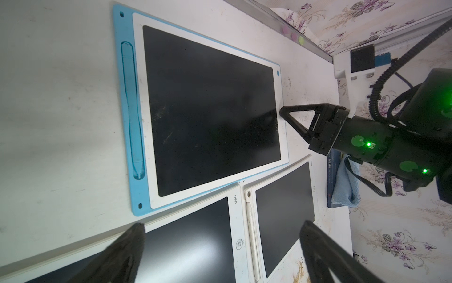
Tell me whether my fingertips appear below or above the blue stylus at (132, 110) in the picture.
Below
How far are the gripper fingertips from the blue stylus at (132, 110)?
13.2 cm
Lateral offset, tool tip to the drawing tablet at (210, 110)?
Left 1.7 cm
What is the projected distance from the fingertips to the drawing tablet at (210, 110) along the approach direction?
14.3 cm
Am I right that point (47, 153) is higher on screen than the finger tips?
Yes
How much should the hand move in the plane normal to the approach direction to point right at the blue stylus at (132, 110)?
Left 8.9 cm / up 4.2 cm
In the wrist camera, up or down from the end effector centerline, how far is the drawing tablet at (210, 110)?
Up 2.4 cm
